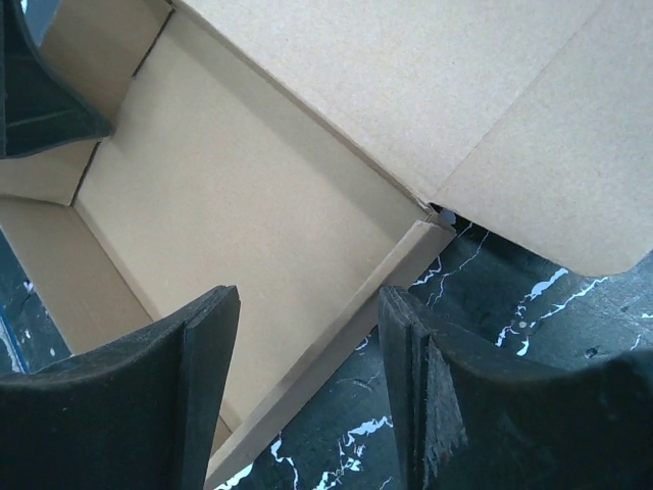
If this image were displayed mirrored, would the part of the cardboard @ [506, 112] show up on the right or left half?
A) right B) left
B
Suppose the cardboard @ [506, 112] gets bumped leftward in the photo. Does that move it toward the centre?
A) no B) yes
B
